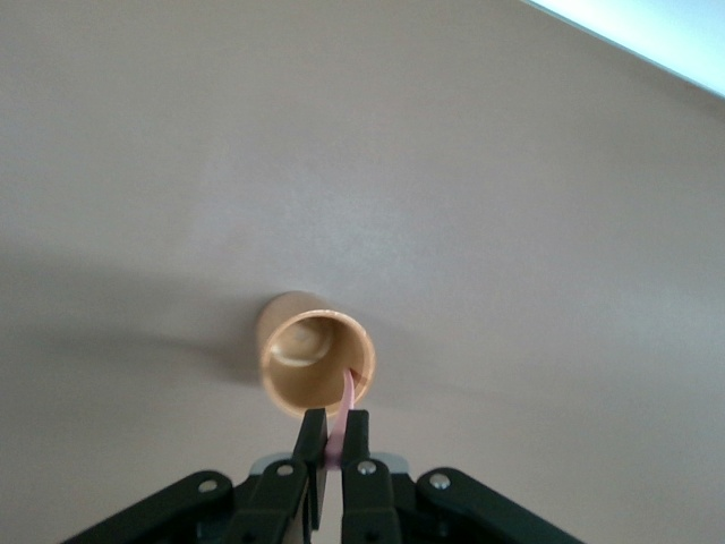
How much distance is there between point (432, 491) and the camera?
10.5 cm

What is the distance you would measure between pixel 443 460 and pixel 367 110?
365mm

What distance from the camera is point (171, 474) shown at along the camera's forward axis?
1.279 ft

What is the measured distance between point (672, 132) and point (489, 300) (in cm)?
31.3

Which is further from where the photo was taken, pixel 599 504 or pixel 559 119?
pixel 599 504

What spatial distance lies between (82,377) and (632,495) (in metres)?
0.614

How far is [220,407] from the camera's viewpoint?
0.398 metres

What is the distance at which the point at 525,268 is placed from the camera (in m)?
0.475

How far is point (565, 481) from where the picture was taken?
501 mm

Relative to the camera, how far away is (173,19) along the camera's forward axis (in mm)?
375

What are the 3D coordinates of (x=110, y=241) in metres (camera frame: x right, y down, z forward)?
(-0.216, -0.027, 0.369)

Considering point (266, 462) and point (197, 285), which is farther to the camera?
point (197, 285)

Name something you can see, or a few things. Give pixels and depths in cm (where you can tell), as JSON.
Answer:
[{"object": "orange-brown cup", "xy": [314, 366], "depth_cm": 38.7}, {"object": "chopstick", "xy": [347, 406]}]

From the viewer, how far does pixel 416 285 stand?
17.45 inches

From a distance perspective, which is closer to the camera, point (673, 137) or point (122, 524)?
point (122, 524)

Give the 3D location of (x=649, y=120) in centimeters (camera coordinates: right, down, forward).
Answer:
(33.4, -18.0, 51.1)

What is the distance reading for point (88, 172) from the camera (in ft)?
1.191

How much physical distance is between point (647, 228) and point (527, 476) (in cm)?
32.2
